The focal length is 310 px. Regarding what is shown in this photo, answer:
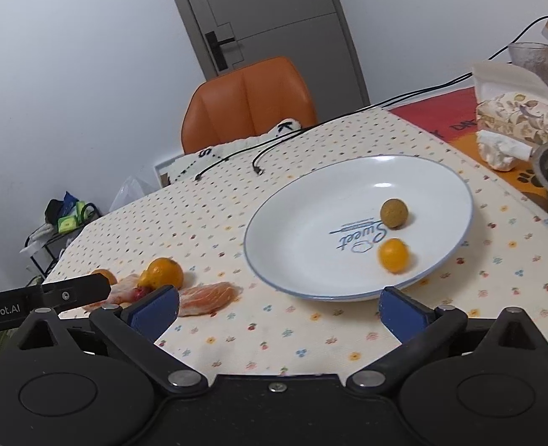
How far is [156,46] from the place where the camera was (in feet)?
4.843

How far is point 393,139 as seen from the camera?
45.4cm

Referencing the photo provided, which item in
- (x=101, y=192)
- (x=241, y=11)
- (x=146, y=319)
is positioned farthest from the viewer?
(x=101, y=192)

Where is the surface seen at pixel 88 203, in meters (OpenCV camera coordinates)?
(-1.194, -0.114, 1.765)

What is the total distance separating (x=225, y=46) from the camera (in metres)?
1.530

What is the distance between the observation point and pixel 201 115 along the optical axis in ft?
3.291

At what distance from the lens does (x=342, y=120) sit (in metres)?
0.591

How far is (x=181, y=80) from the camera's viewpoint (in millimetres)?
1598

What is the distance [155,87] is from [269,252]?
167.5 cm

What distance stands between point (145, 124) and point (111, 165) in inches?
13.67

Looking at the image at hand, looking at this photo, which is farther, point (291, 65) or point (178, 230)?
point (291, 65)

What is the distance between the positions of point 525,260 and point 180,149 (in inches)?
72.09

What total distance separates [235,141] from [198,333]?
78.0 cm

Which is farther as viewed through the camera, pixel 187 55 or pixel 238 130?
pixel 187 55

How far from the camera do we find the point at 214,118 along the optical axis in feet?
3.319

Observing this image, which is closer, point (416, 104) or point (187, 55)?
point (416, 104)

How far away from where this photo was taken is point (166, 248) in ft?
1.345

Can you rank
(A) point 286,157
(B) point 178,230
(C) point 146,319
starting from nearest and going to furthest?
(C) point 146,319, (B) point 178,230, (A) point 286,157

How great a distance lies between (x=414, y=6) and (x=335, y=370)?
124.4 centimetres

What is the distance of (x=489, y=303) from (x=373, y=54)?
1600 millimetres

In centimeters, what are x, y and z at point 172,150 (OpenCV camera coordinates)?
(-61.3, -43.2, 178.2)

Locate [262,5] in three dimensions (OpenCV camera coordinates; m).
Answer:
(-0.071, -1.203, 1.441)

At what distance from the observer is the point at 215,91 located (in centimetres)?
99.5
